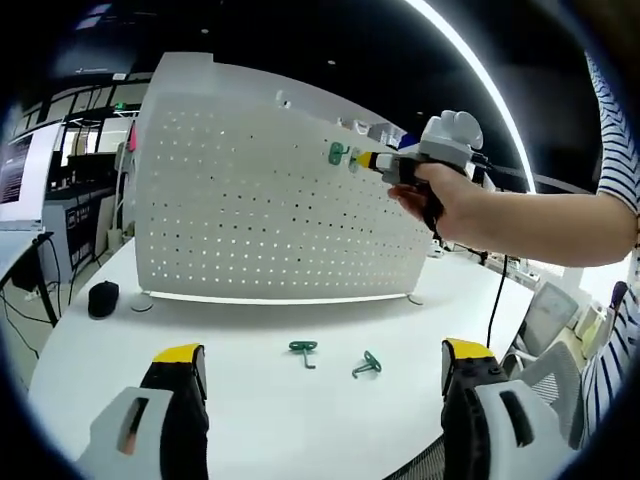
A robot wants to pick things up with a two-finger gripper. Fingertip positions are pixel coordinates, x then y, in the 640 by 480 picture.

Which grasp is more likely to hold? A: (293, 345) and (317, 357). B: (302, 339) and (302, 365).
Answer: B

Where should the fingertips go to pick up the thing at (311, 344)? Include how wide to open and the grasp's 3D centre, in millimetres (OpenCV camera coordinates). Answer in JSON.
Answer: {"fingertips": [[283, 347], [321, 351]], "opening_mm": 61, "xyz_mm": [-30, 161, 303]}

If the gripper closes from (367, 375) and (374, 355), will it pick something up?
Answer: Yes

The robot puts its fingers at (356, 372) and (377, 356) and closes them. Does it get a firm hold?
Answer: Yes

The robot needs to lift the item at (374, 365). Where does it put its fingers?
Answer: [[355, 362], [386, 367]]

